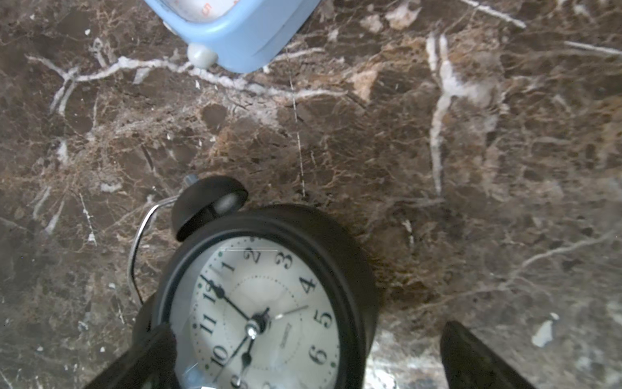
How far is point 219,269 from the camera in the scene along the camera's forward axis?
0.107 m

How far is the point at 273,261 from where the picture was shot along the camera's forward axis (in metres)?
0.104

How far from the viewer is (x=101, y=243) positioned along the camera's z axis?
16.9cm

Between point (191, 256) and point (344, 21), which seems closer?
point (191, 256)

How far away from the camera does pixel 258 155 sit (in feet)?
0.484

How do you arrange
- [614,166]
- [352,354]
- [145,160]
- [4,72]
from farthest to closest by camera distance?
[4,72] → [145,160] → [614,166] → [352,354]

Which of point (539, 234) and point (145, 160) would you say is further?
point (145, 160)

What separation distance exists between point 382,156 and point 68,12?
231 millimetres

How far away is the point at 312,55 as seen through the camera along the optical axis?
0.465 ft

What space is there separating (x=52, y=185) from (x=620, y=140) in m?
0.308

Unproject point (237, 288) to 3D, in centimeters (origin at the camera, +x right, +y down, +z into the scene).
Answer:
(-2.8, 3.3, 10.6)

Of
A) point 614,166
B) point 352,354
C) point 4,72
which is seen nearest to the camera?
point 352,354

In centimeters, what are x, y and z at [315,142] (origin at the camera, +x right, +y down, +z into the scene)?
(0.2, -2.5, 14.1)

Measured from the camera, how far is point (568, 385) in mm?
116

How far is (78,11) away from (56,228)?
137 mm

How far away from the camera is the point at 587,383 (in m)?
0.114

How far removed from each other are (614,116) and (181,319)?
191 mm

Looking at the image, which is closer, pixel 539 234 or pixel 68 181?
pixel 539 234

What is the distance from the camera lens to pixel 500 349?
4.77 inches

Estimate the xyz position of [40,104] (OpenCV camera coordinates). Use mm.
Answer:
(-189, -58, 184)

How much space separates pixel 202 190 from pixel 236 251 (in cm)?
2.9

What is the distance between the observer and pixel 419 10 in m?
0.131

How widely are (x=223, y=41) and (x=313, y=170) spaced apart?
69 mm
